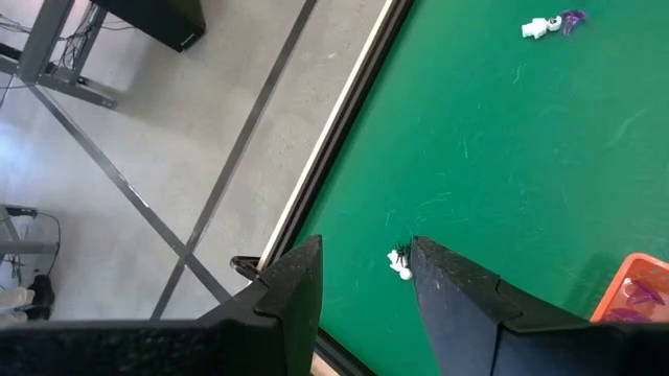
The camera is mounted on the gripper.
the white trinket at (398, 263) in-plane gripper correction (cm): right by 5.8, down by 15.1
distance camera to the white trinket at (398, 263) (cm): 38.1
